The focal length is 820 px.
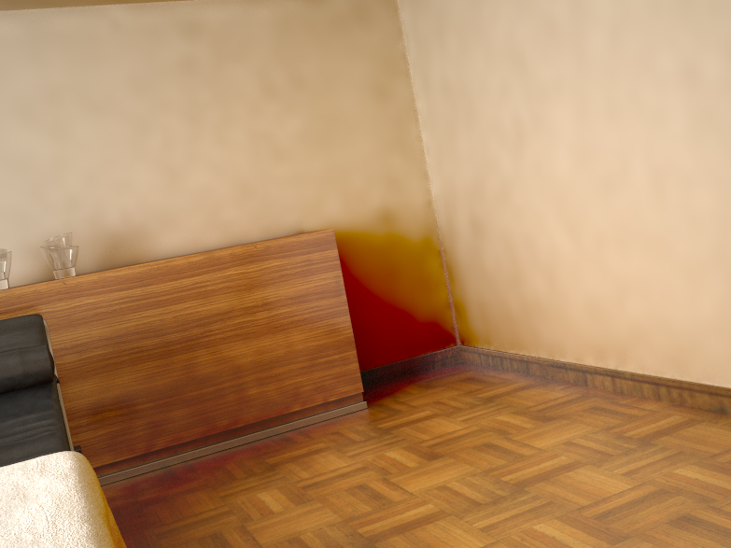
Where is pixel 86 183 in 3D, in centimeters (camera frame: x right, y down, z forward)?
(-133, -44, 400)

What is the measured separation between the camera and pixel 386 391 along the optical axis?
14.3 feet

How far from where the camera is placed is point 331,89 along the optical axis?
4.47 m

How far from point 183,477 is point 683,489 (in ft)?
6.67

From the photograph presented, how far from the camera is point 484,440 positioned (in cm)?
320

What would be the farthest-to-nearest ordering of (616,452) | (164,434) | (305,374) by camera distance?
(305,374), (164,434), (616,452)

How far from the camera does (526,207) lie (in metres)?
3.86

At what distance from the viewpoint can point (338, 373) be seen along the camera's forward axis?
4016 mm

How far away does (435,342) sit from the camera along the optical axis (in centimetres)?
471

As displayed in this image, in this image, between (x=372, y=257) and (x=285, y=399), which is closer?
(x=285, y=399)

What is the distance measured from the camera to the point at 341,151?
14.7 ft

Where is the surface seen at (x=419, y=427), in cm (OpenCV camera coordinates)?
(23, 65, 357)

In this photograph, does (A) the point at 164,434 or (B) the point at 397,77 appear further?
(B) the point at 397,77

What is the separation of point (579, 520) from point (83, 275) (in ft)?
7.56

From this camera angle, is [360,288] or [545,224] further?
[360,288]

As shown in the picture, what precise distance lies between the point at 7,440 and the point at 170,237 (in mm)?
1647

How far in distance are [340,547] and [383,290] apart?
2250 millimetres

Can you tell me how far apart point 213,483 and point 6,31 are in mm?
2285

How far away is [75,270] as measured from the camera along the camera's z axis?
372 centimetres

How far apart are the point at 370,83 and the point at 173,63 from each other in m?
1.07

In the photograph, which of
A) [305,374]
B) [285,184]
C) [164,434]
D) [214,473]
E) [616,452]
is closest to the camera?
[616,452]

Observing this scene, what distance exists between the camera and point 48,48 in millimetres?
3933

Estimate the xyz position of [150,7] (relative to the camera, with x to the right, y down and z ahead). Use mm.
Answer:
(-1070, -1327, 4105)
